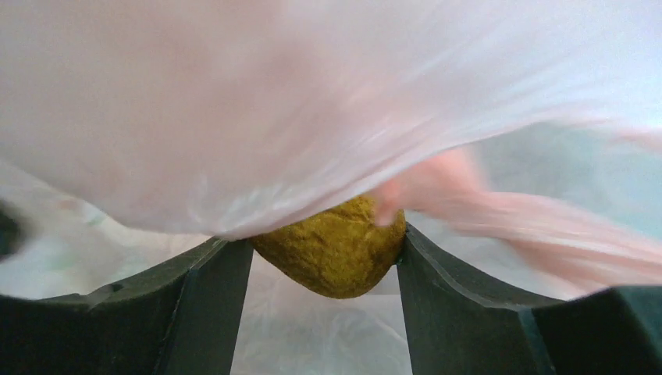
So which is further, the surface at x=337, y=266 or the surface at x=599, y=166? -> surface at x=599, y=166
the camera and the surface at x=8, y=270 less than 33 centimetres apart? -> yes
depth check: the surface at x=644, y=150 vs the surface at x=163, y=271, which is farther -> surface at x=644, y=150
